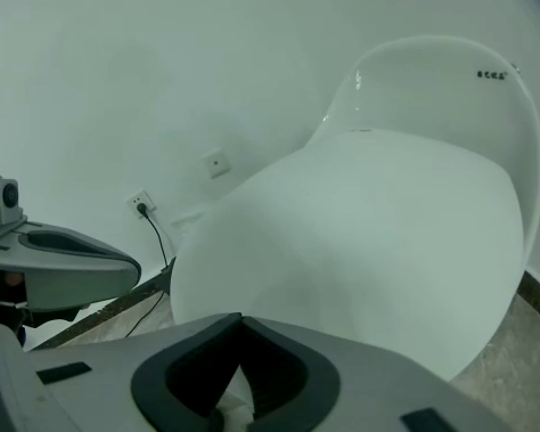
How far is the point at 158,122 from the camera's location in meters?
0.468

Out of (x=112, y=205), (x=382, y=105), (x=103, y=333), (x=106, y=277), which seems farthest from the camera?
(x=103, y=333)

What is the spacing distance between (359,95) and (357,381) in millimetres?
413

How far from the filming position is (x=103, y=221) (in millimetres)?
478

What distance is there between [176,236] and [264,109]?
0.632 m

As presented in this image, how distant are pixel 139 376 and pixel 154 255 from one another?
0.774 metres

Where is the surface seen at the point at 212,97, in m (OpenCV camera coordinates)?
(-0.186, -0.415, 0.521)

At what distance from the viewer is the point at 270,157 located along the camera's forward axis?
73.0 centimetres

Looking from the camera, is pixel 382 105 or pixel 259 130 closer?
pixel 382 105

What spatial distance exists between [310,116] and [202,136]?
48.3cm

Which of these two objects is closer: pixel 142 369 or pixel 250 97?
pixel 142 369

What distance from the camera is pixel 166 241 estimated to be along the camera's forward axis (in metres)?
0.647

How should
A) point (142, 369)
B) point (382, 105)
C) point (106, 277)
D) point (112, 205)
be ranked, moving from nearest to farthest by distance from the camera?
point (142, 369) < point (106, 277) < point (382, 105) < point (112, 205)

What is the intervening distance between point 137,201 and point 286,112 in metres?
0.687

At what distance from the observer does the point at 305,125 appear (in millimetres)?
744

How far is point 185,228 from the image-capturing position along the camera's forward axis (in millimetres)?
668

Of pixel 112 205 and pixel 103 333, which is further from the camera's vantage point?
pixel 103 333

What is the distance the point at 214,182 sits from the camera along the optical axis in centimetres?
65.6

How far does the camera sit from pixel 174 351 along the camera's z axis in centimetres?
5.2

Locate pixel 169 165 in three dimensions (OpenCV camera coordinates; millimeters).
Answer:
(-352, -186, 544)

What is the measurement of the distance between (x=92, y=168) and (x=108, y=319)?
0.876 metres

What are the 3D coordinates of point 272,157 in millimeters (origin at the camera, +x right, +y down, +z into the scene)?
(15, -251, 734)

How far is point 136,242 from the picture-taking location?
57.7cm
